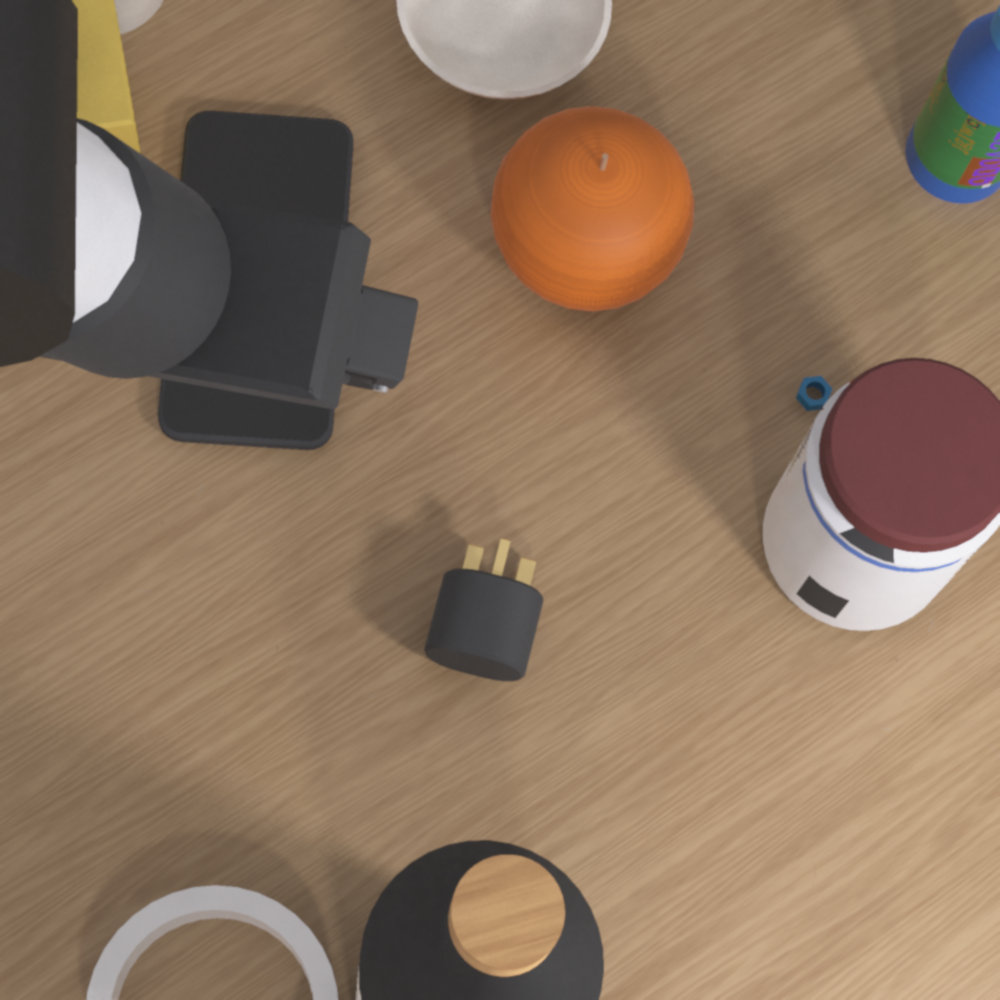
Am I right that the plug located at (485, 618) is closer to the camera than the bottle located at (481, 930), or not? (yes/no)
no
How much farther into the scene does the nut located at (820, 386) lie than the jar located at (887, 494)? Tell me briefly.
Looks like 13.7 cm.
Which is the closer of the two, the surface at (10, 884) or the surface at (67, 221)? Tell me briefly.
The surface at (67, 221).
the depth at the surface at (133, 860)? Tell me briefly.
90.8 cm, roughly.
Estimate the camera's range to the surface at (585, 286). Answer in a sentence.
I'd estimate 94.0 cm.
